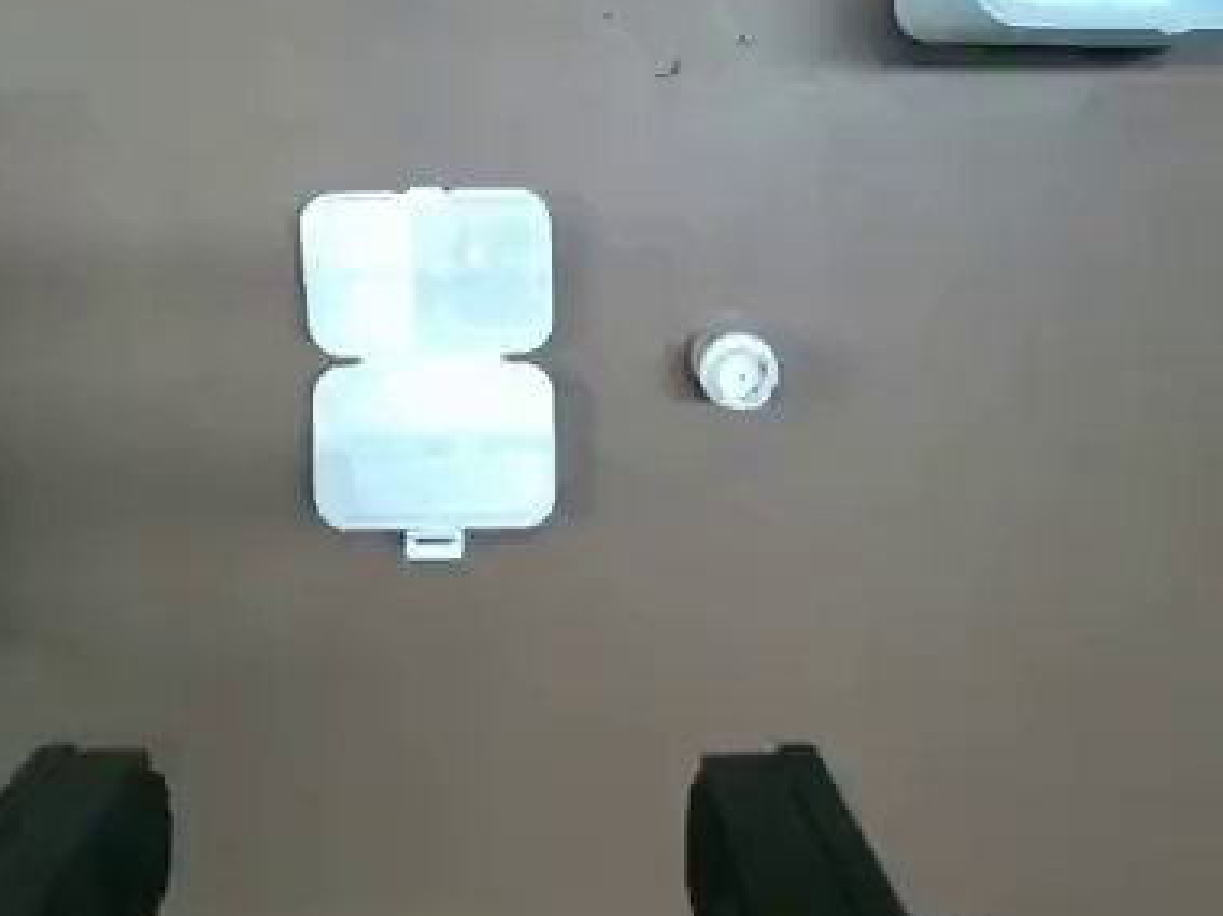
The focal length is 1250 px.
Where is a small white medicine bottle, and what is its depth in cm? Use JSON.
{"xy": [740, 372], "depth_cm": 54.0}
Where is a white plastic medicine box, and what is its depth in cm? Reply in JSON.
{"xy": [427, 362], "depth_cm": 56.8}
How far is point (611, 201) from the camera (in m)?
0.568
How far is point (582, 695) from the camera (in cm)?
61.2
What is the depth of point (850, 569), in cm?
59.8
